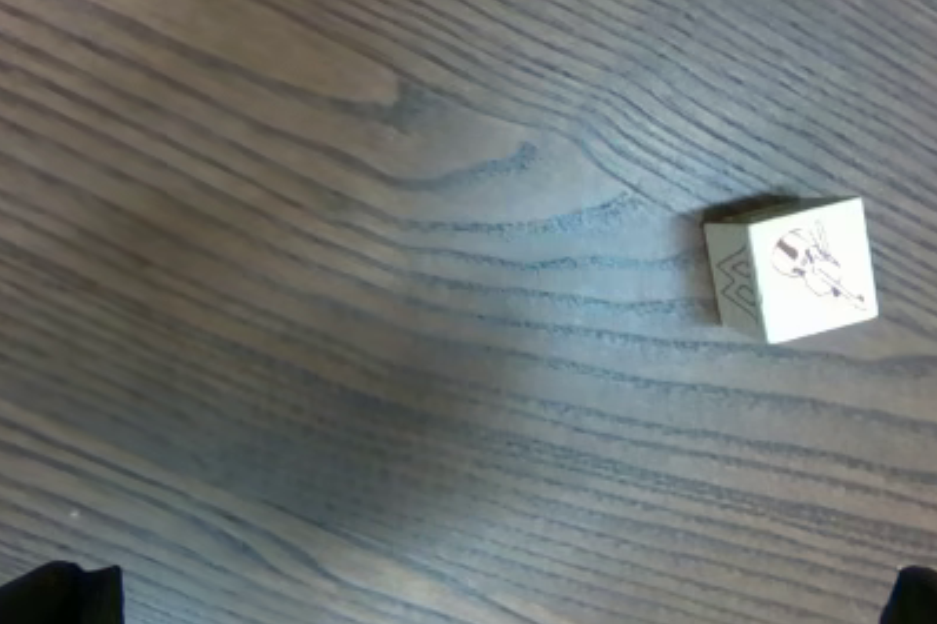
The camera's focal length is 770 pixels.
the cube located at x=789, y=250 horizontal side vs hand: right
fingers to the cube located at x=789, y=250 forward along the tool axis: 11 cm
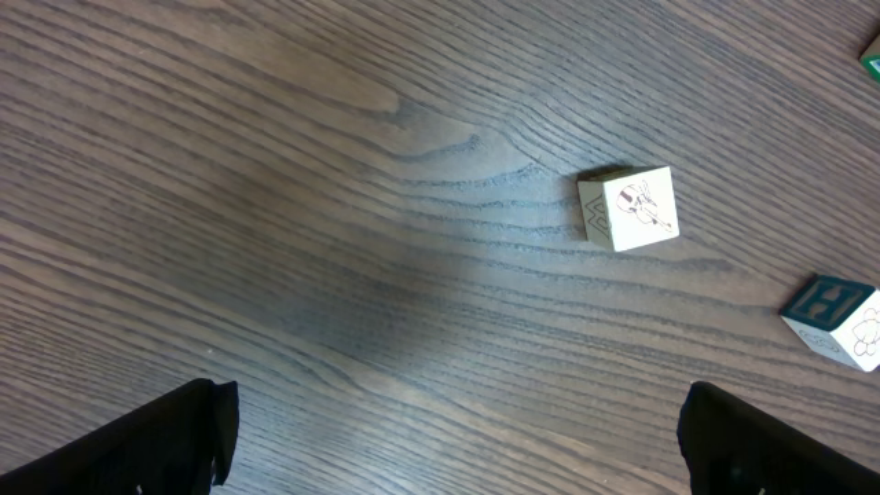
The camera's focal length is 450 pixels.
the cube located at x=832, y=311 horizontal side vs hand: right
fingers to the cube located at x=832, y=311 forward along the tool axis: 11 cm
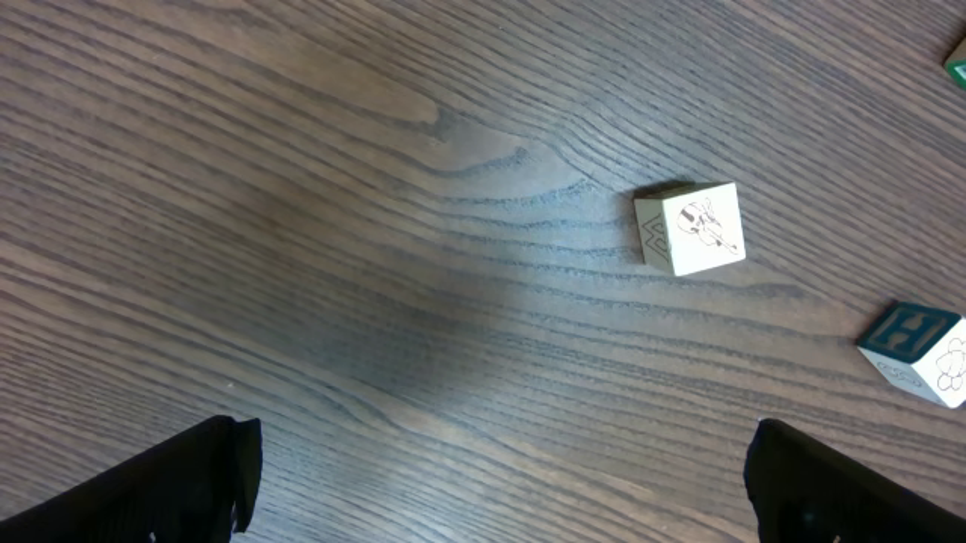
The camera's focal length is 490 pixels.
the whitish picture cube located at x=689, y=217 horizontal side vs hand: right
fingers to the teal-lettered cube located at x=913, y=341 forward along the tool axis: 11 cm
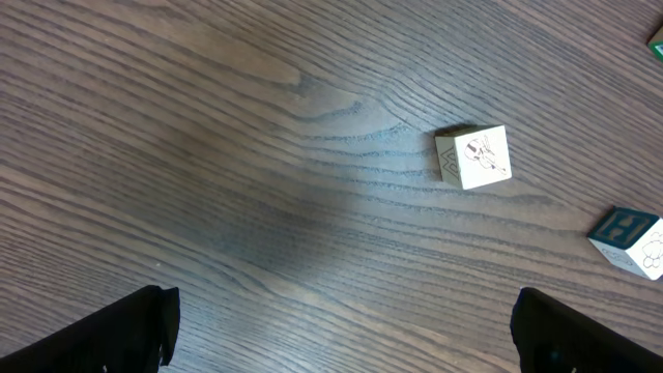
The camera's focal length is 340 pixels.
the drawn-on cube located at x=625, y=236 horizontal side vs hand: right
fingers to the drawn-on cube located at x=625, y=236 forward along the tool axis: 11 cm
